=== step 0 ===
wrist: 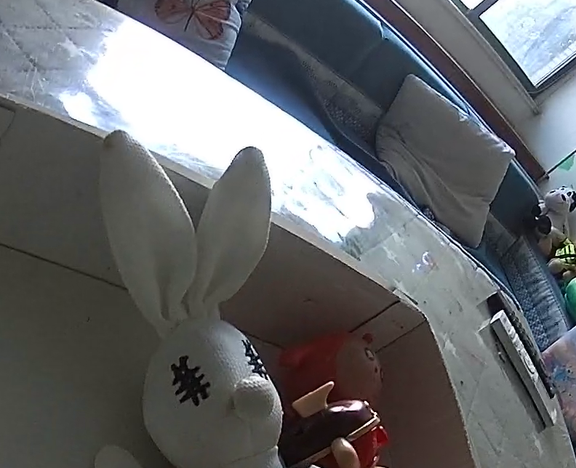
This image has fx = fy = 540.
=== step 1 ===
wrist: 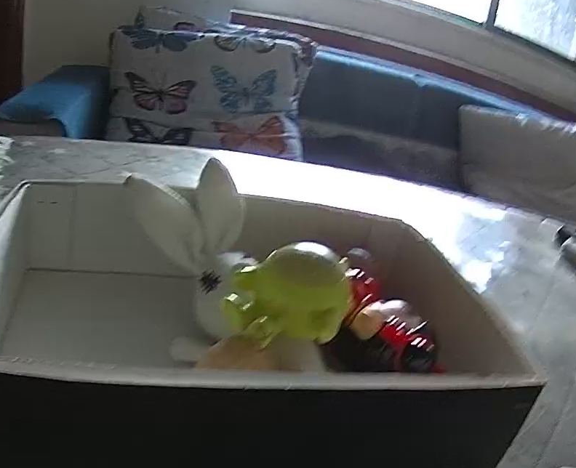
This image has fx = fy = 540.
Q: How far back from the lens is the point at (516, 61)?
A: 8.8 ft
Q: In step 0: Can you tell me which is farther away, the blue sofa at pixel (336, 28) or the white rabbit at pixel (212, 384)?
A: the blue sofa
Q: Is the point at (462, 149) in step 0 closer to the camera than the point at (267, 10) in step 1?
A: yep
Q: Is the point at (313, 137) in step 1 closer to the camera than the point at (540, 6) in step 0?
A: yep
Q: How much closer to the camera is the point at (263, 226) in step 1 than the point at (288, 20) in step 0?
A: 4.5 ft
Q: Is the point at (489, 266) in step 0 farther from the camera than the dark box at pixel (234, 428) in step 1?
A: yep
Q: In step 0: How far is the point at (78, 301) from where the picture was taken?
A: 0.7 ft
